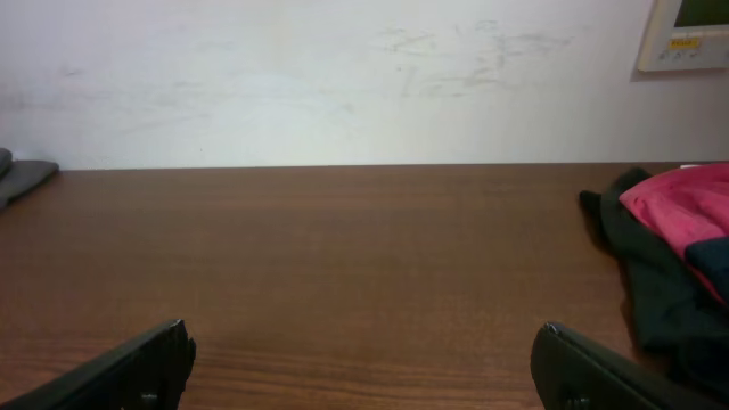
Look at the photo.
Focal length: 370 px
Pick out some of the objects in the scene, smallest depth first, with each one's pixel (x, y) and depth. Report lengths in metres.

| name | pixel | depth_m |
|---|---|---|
| dark green cloth | [673, 316] | 0.298 |
| pink cloth | [685, 207] | 0.398 |
| white wall thermostat | [681, 34] | 0.490 |
| gray cloth | [22, 177] | 0.618 |

